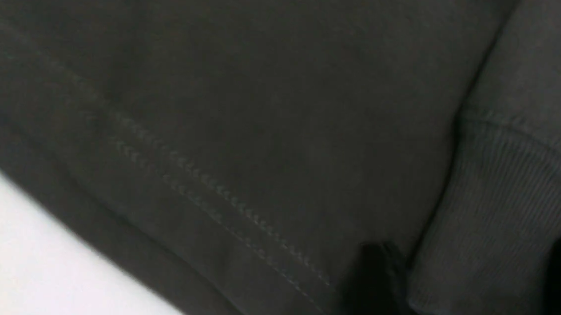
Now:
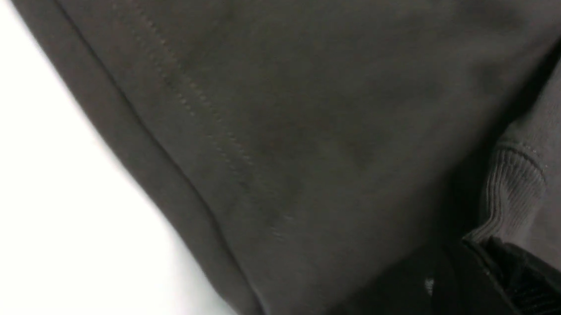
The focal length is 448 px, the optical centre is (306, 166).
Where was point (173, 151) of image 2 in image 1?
[149, 213]
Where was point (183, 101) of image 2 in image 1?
[140, 151]
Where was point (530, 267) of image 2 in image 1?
on the gripper
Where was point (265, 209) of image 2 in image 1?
[277, 249]
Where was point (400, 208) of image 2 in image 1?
[447, 196]
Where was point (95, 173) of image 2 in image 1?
[76, 264]
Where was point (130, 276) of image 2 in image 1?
out of view
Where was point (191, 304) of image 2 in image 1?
out of view
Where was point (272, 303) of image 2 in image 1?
out of view
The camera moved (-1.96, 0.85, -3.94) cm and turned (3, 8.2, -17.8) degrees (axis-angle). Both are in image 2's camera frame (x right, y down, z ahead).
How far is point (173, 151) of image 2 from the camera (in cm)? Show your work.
In image 1: (149, 213)
Lens distortion: small
Corrected for the turn = (149, 213) rotated by (-3, -8.2, 17.8) degrees = (61, 176)
Parallax in x = 61 - 173 = -112 px
Pixels from centre = 61 - 306 = -245 px
Depth = (focal length * move right - pixels from centre * move ahead) / parallax = (448 * (-1.96) - (-245) * (-3.94)) / (-112) = (-878.08 - 965.3) / (-112) = -1843.38 / (-112) = 16.5 cm
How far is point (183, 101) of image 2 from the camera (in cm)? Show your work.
In image 1: (140, 151)
Lens distortion: small
Corrected for the turn = (140, 151) rotated by (-3, -8.2, 17.8) degrees = (74, 110)
Parallax in x = 74 - 183 = -109 px
Pixels from centre = 74 - 306 = -232 px
Depth = (focal length * move right - pixels from centre * move ahead) / parallax = (448 * (-1.96) - (-232) * (-3.94)) / (-109) = (-878.08 - 914.08) / (-109) = -1792.16 / (-109) = 16.4 cm
